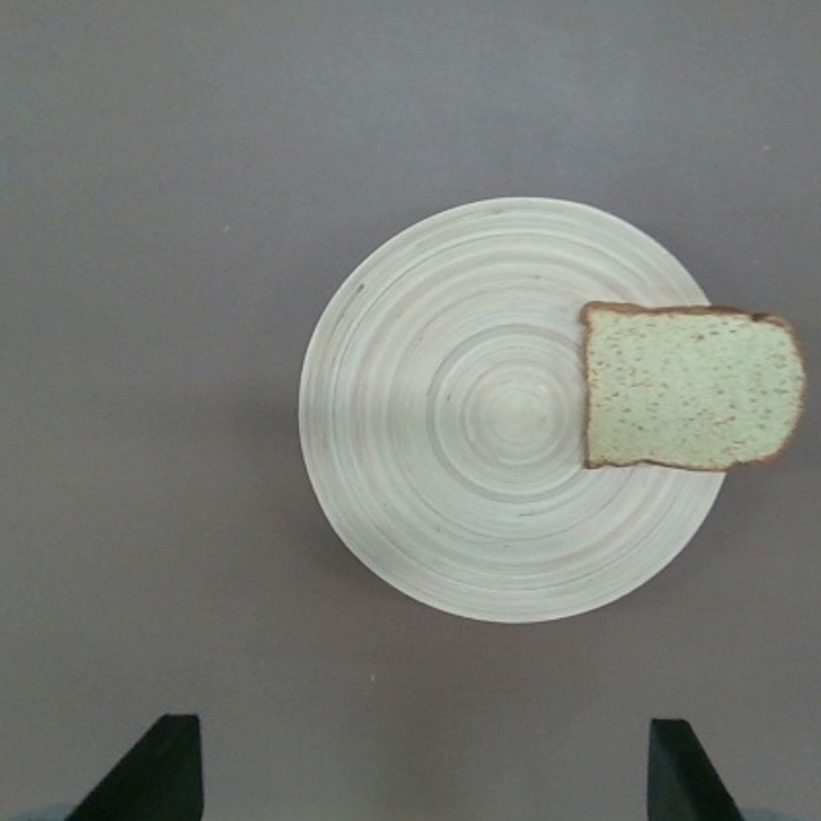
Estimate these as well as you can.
[request] Lateral offset direction of the bread at (694, 388) relative to the TCP: left or right?
[reply] Right
[request] What is the projected distance from the fingertips to the plate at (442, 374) along the approach direction in centimeters?
[reply] 38.1 cm
[request] The bread at (694, 388) — how far ahead of the fingertips along the approach axis in centimeters?
[reply] 34.2 cm
[request] In the wrist cam view, is the plate up or down from where the gripper points, and by how much in centimeters?
[reply] Up 8.0 cm
[request] I'd like to know the vertical offset, gripper frame, from my fingers' line to the bread at (694, 388). Report lengths in centimeters.
[reply] Up 7.1 cm
